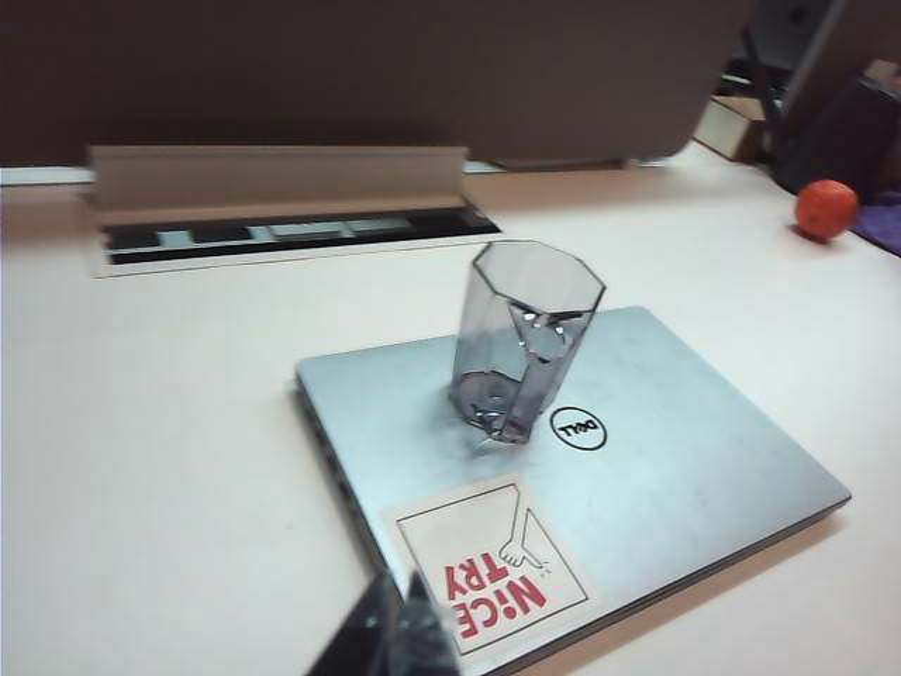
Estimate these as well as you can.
1. side-to-side offset of the cup from fingertips
(Unit: metres) Digits only. Positive means right.
0.041
2. am i left of the laptop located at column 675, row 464
Answer yes or no.
yes
3. In the direction the gripper is pointing, how far off is the laptop, in metres? Digits only.
0.269
